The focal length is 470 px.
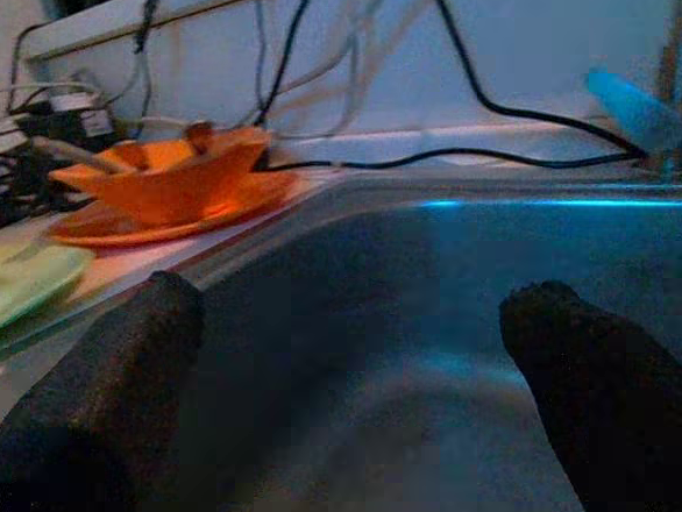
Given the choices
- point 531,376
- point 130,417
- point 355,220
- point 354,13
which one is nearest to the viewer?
point 130,417

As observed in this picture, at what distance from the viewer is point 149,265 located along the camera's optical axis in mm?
320

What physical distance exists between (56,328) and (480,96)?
1.099 ft

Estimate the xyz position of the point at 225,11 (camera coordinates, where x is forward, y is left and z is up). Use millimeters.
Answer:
(521, 131, 276)

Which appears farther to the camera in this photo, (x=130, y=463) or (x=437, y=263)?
(x=437, y=263)

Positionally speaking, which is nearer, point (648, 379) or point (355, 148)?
point (648, 379)

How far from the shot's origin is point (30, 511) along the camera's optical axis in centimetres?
5.0

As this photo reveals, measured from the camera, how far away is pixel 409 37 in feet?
1.451

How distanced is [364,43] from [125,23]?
1.164 ft

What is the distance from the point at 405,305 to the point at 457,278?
50 millimetres

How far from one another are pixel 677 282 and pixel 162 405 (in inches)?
13.86

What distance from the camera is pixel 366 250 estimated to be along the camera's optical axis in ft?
1.271

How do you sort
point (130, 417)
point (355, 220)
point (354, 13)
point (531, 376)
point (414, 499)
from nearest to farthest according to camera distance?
point (130, 417) → point (531, 376) → point (414, 499) → point (355, 220) → point (354, 13)

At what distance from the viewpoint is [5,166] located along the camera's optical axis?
1.960 ft

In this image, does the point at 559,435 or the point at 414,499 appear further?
the point at 414,499

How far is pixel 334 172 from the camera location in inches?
19.98

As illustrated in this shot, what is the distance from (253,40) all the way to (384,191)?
24.9cm

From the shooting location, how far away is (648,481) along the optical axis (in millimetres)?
65

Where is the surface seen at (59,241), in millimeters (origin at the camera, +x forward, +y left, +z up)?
(368, 227, 12)

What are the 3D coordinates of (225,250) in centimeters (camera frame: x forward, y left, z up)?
(33.3, 8.3, 0.4)

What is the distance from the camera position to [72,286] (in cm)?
29.2

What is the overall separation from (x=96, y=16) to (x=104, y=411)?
74.4 cm

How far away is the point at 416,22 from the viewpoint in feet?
1.420
